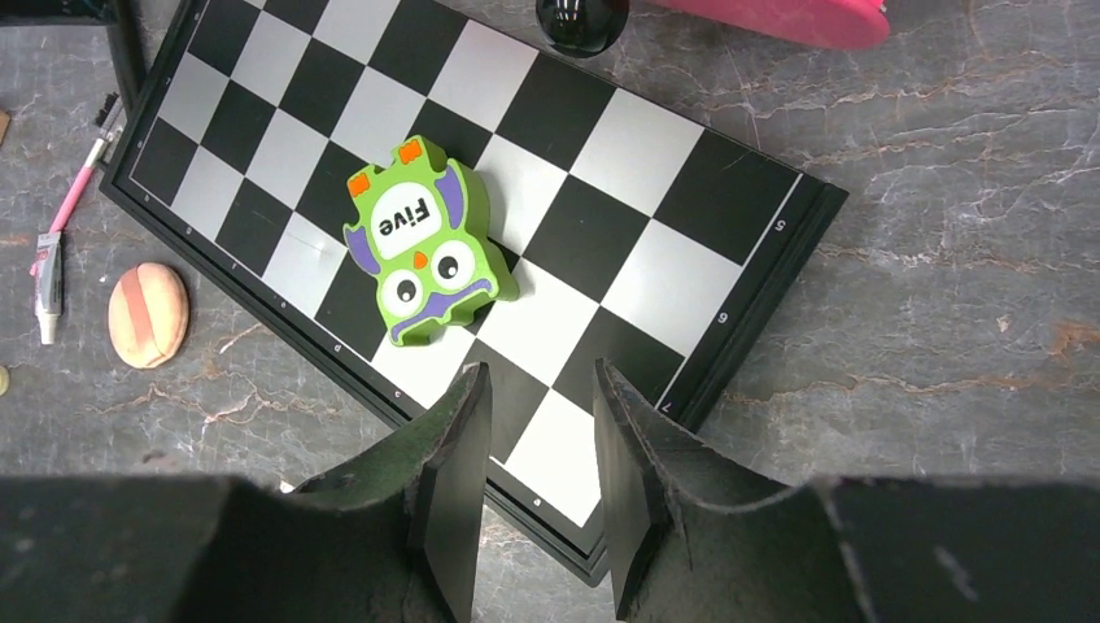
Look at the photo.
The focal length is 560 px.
Input: Suppose the camera sits at the origin with axes x right, y down, z forward. Where, in millimeters, is the green owl toy?
Output: (-45, -24, 204)
